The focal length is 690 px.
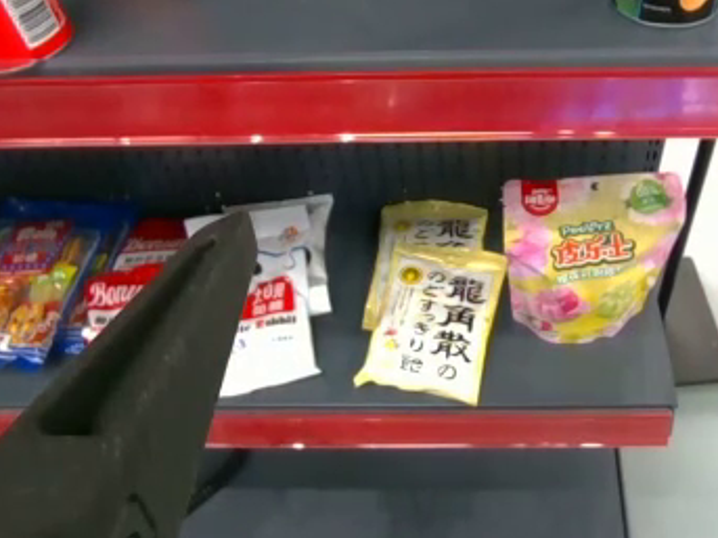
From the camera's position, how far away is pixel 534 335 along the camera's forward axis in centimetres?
77.9

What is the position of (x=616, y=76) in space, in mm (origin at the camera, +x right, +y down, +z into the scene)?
(146, -109, 373)

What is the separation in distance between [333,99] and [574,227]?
0.332 meters

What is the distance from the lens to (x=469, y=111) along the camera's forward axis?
0.396 meters

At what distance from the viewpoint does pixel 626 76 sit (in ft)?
1.220

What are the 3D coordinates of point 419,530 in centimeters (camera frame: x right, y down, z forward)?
(9.7, 40.5, 106.8)

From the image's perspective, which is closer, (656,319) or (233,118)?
(233,118)

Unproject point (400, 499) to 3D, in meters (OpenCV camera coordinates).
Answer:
(0.070, 0.365, 1.100)

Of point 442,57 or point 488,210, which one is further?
point 488,210

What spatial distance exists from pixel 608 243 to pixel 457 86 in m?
0.336

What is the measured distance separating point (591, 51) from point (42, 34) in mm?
321

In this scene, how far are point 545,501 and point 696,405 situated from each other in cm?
46.7

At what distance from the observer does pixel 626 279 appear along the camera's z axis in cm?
69.8

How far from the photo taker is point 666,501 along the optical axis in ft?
3.999

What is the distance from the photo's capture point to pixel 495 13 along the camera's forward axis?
0.417 meters

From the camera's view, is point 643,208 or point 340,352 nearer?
point 643,208

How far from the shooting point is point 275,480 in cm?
115.1

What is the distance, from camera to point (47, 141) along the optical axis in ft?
1.478

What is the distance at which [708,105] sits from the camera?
1.217 feet

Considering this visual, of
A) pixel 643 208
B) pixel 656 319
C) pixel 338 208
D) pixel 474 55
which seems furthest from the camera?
pixel 338 208

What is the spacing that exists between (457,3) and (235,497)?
0.930m

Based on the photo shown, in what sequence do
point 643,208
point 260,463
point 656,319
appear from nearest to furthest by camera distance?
point 643,208
point 656,319
point 260,463

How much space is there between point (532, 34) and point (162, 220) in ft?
2.144
